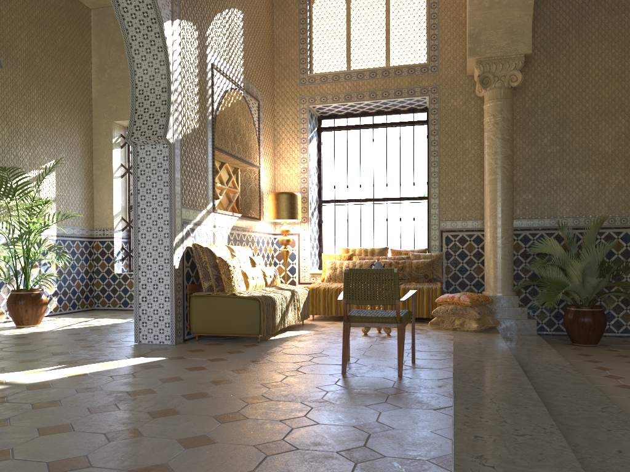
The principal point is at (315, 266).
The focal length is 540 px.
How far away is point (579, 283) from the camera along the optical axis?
1008cm

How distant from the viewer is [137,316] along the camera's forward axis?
8.53m

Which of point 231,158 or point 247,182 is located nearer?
point 231,158

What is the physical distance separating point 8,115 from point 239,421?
10.5 meters

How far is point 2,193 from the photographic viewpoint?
10604 millimetres

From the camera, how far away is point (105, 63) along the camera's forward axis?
1433 cm

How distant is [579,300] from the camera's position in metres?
10.4

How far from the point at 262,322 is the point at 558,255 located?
564cm

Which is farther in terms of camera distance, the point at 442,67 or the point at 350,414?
the point at 442,67

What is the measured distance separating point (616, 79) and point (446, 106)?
11.3ft

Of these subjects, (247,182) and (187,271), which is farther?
(247,182)

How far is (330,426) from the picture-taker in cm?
427

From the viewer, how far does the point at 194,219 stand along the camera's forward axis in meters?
9.09

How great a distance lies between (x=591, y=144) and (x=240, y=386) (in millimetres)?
9597

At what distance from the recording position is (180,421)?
4.43 meters

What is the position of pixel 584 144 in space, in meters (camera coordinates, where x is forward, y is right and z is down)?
(11.51, 5.69, -2.57)

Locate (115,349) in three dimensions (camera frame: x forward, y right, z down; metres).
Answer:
(8.08, -2.95, 1.23)

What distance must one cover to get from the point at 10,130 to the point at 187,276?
245 inches

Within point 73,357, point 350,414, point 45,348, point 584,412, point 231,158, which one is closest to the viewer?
point 350,414

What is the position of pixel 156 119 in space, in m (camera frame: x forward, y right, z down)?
(8.34, -2.43, -2.25)

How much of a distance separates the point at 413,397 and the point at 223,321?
421 cm

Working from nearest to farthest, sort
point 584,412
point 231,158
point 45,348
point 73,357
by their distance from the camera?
point 584,412, point 73,357, point 45,348, point 231,158

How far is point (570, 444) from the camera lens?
435 cm
